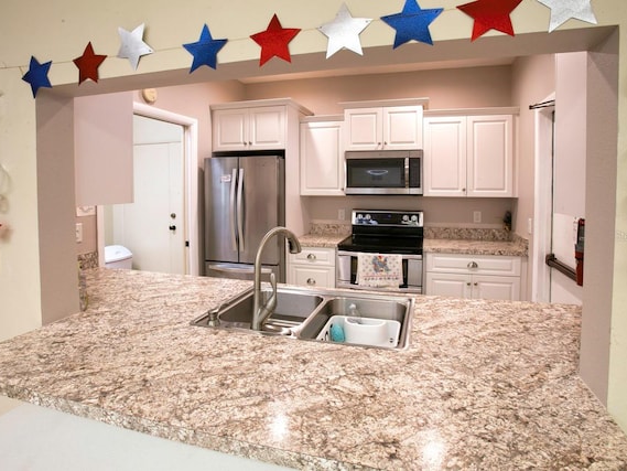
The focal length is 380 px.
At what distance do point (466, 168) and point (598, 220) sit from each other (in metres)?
2.84

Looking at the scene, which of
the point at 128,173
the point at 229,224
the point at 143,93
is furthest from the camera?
the point at 229,224

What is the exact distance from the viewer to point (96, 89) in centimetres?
131

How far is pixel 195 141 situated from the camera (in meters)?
3.60

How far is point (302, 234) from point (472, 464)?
3410 millimetres

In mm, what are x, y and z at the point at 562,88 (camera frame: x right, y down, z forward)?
(746, -439, 1119)

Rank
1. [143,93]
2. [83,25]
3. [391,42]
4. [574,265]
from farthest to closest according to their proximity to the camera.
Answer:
[143,93] > [574,265] > [83,25] > [391,42]

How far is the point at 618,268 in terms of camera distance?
0.79m

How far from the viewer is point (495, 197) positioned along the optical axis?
12.1 ft

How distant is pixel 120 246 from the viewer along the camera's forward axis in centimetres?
463

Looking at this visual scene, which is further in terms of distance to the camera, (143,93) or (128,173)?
(143,93)

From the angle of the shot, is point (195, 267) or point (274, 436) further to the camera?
point (195, 267)

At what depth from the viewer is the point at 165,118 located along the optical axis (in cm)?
325

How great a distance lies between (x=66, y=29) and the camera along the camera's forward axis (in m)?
1.25

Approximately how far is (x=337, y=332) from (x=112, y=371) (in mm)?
840

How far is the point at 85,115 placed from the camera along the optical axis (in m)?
1.53

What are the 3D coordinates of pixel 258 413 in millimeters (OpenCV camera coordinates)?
(-120, 387, 823)

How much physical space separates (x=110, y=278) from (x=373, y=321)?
4.70 ft

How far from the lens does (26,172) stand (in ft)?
4.30

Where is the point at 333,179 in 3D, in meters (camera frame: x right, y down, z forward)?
(0.20, -0.57, 3.84)

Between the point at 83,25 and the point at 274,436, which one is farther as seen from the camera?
the point at 83,25

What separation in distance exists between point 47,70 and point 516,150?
3.44 metres

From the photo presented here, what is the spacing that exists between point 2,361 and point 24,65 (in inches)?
38.2
